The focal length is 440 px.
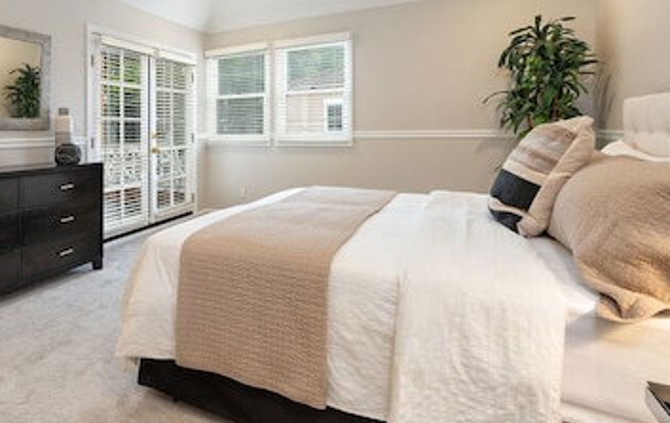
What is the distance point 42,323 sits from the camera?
232 centimetres

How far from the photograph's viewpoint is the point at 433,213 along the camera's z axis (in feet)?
7.73

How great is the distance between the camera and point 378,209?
245 centimetres

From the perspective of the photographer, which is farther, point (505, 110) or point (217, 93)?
point (217, 93)

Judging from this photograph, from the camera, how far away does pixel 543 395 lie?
1328 mm

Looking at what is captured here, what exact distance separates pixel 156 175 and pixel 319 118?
6.33 feet

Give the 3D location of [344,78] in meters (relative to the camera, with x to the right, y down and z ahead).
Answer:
(0.06, -1.43, 4.69)

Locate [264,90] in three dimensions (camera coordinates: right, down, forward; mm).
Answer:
(-850, -1437, 4974)

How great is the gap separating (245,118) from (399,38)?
1.93 metres

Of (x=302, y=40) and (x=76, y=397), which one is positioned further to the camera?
(x=302, y=40)

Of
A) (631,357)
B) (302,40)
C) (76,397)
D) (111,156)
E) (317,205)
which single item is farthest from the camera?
(302,40)

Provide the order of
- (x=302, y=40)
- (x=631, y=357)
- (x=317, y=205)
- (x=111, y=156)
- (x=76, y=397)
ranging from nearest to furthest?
(x=631, y=357) → (x=76, y=397) → (x=317, y=205) → (x=111, y=156) → (x=302, y=40)

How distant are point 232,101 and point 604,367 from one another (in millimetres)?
4623

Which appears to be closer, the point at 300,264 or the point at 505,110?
the point at 300,264

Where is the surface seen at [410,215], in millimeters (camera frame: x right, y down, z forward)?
(333, 1, 2324)

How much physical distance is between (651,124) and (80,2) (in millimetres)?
3970

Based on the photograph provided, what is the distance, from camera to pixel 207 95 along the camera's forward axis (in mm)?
5200

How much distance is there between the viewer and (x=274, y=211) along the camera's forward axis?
7.22ft

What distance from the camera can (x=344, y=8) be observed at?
14.8 ft

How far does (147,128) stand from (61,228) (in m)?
1.85

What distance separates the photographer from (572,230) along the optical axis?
1.58 meters

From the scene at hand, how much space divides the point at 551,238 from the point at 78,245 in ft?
9.55

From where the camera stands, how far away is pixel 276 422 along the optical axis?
1.66m
